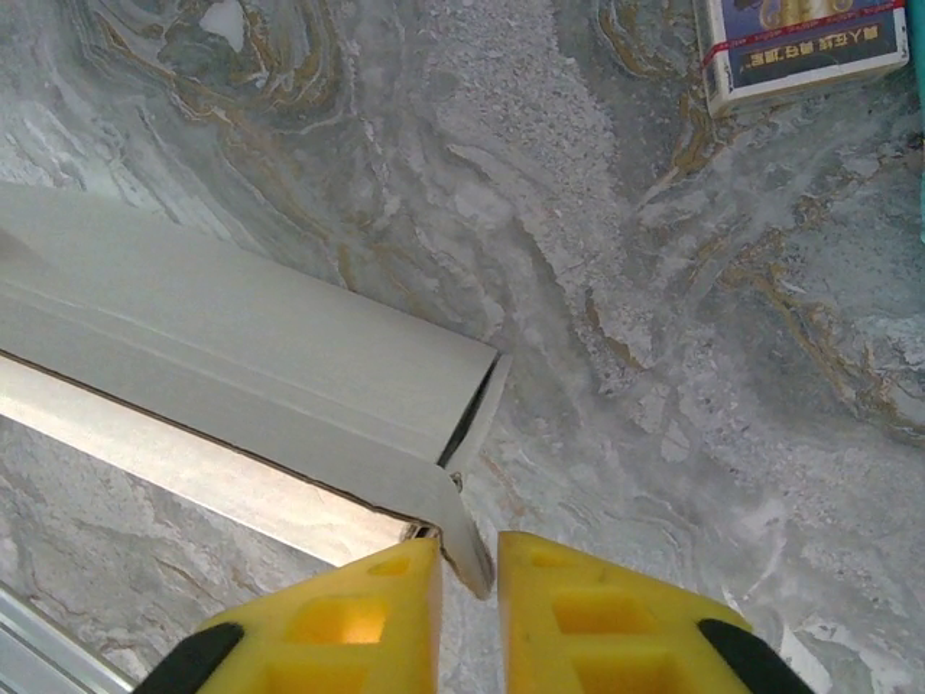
<question>Please report the distance between the fingertips and the box seen at 769,51. (in cm)</question>
<answer>19.8 centimetres</answer>
